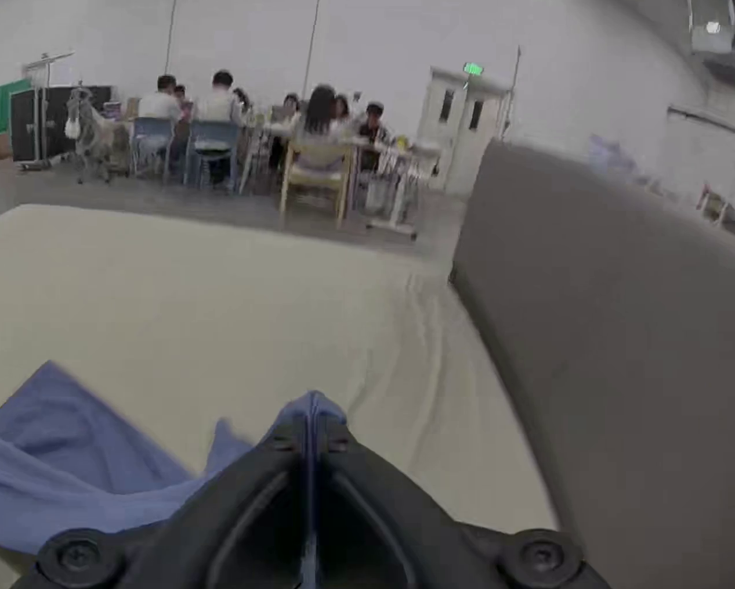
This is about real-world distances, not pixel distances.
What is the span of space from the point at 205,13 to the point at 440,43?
4.03 m

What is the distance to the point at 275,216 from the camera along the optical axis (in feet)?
9.21

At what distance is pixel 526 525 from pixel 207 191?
366.1cm

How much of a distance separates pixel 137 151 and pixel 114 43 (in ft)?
11.94

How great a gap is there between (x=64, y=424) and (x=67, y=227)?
0.94m

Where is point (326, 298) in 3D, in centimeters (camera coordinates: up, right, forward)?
(-1.0, -10.8, 87.6)

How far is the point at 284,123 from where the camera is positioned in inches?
129.06

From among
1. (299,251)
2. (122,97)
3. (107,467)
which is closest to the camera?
(107,467)

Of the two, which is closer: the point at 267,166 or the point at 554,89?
the point at 267,166

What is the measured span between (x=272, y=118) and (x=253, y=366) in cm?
376.4

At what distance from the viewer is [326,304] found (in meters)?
0.85

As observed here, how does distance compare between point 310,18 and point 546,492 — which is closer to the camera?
point 546,492

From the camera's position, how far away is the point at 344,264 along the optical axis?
107.9 centimetres

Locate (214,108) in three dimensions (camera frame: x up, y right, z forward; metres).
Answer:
(1.665, -1.299, 2.407)

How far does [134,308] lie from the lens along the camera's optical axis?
2.068ft

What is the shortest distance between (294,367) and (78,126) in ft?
12.76

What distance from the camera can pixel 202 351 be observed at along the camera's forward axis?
59.1cm

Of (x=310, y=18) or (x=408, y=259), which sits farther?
(x=310, y=18)

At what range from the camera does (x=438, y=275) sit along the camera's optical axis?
1185 millimetres

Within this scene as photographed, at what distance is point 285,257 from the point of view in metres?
1.03

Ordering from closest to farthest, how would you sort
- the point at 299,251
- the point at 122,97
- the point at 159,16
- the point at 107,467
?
1. the point at 107,467
2. the point at 299,251
3. the point at 159,16
4. the point at 122,97

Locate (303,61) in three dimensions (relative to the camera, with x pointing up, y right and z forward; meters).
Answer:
(3.817, -0.897, 4.457)

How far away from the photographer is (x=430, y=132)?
535.4cm
